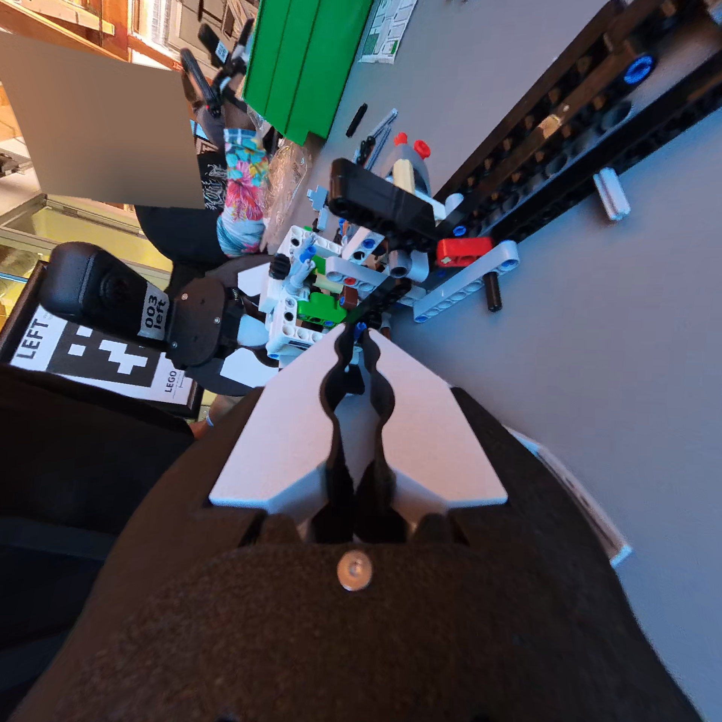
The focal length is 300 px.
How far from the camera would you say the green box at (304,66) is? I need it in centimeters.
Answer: Looks like 33.1 cm.
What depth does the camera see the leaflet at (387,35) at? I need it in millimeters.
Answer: Estimated at 264 mm.
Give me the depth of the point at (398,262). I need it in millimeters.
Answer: Estimated at 113 mm.
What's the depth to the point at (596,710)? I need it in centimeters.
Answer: 3.7 cm from the camera.
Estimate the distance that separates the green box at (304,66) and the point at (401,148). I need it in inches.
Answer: They're about 13.3 in apart.
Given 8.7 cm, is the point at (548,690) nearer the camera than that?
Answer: yes
